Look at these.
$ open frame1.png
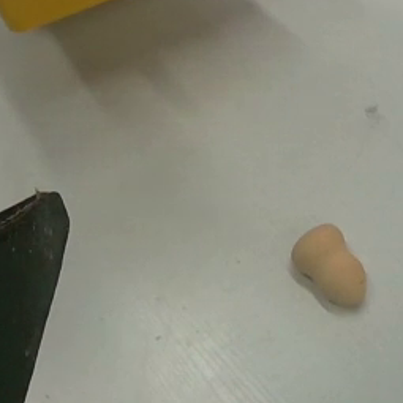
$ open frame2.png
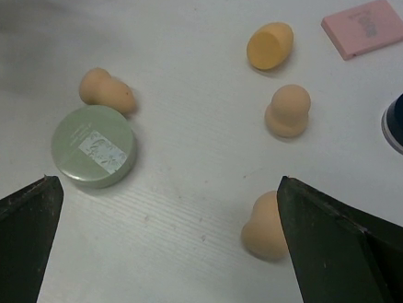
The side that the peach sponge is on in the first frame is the right.
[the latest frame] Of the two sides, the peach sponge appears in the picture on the left.
